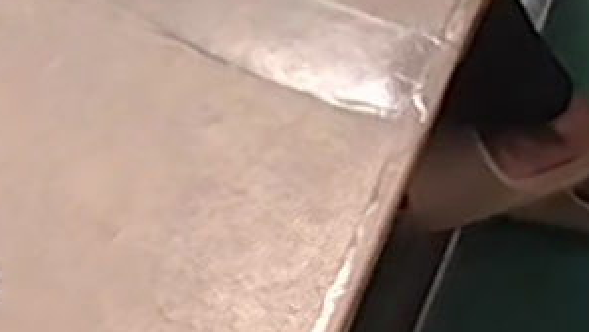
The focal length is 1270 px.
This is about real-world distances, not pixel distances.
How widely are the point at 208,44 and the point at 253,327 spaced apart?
0.427 feet

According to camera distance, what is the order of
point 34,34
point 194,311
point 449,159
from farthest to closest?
point 449,159, point 34,34, point 194,311

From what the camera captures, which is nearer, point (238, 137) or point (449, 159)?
point (238, 137)

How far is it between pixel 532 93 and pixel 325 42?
60.8 cm

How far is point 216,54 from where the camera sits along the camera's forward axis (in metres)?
0.56

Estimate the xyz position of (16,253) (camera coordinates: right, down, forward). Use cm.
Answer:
(-11.3, 3.6, 52.5)

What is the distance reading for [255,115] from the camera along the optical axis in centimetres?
54.4

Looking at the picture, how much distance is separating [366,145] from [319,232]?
44 millimetres

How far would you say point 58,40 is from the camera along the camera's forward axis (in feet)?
1.85

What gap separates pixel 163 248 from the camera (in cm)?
52.3

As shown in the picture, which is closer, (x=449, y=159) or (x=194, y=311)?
(x=194, y=311)

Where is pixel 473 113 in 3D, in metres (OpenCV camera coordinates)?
(0.163, -0.048, 1.153)

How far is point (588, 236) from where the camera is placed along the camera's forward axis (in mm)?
1371

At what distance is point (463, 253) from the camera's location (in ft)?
4.54

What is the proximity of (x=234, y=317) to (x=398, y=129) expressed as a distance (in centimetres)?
10.6

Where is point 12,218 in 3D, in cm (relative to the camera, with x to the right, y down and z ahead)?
(-11.6, 2.2, 53.1)

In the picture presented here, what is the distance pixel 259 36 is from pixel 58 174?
0.11 meters

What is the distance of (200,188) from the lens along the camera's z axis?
533mm

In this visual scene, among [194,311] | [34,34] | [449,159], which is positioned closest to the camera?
[194,311]

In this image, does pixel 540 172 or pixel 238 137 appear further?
pixel 540 172

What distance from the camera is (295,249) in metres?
0.52

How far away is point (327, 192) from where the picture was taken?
52.9 cm

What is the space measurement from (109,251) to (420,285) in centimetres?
73.4
